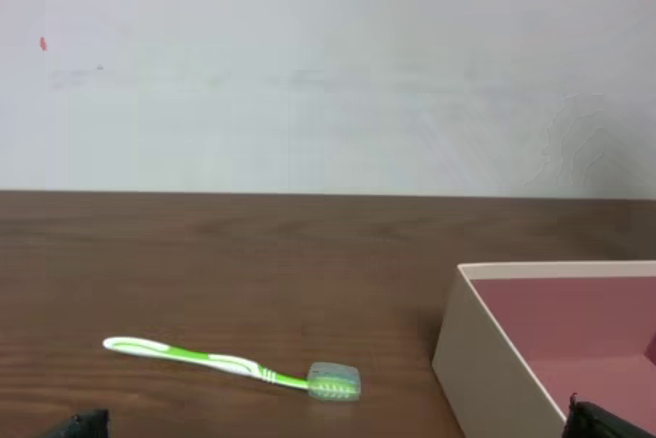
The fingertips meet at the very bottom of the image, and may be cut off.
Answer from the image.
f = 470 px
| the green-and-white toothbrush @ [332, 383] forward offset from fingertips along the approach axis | 0.180 meters |
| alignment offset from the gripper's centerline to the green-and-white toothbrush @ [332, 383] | right 0.004 meters; down 0.141 meters |
